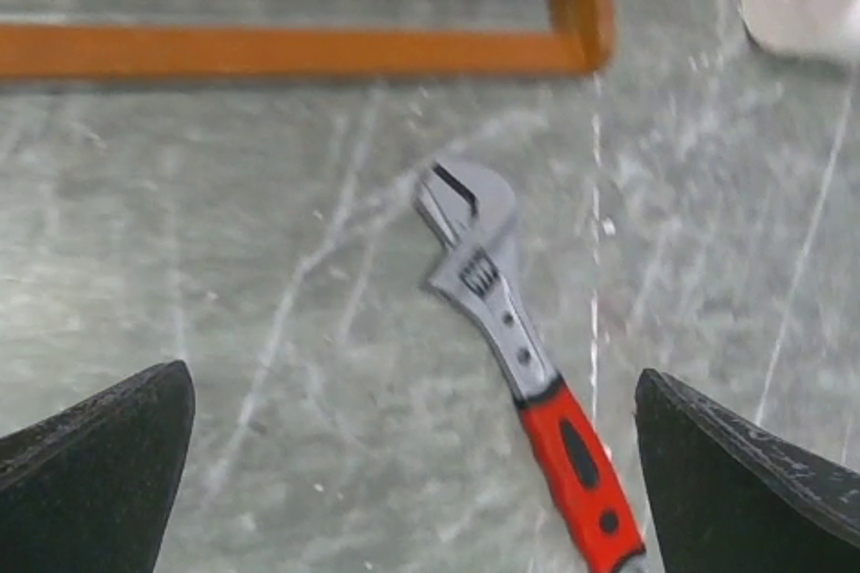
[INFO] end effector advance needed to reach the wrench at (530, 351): 14.9 cm
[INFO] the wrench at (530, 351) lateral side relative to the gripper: right
